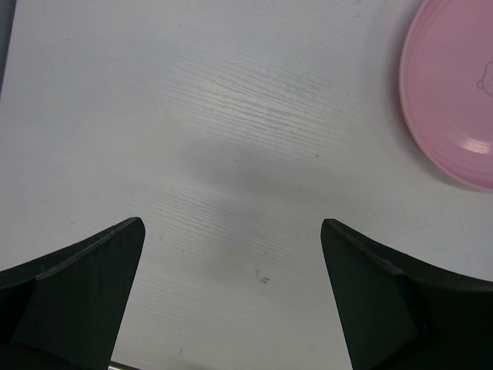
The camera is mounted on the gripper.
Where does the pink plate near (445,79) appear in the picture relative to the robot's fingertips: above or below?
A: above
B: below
A: above
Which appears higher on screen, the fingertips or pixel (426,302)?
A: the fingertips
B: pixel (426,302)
A: the fingertips
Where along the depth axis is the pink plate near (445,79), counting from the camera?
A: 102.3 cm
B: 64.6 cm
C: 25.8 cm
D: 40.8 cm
C: 25.8 cm
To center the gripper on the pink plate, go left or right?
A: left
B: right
B: right
